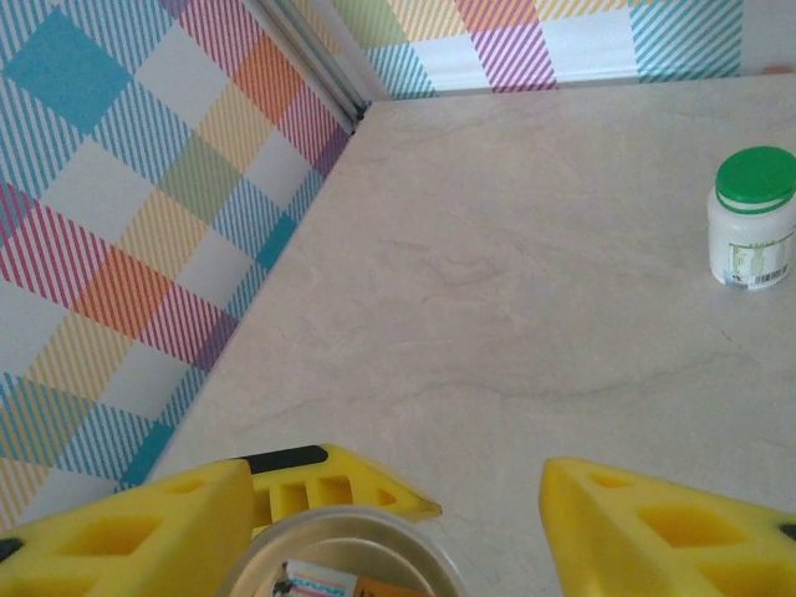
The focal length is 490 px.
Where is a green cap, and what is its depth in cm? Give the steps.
Pixel: (755, 179)
Edge pixels: (755, 147), (755, 213)
Apparent size = 213 − 147 = 66 px
Real size ≈ 4.1 cm
Depth = focal length × real size ÷ apparent size = 490 × 4.1 ÷ 66 = 30.4 cm
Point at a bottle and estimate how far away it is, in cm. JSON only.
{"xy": [750, 205], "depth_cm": 28.5}
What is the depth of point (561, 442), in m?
0.373
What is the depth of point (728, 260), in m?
0.333
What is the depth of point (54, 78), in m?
0.497
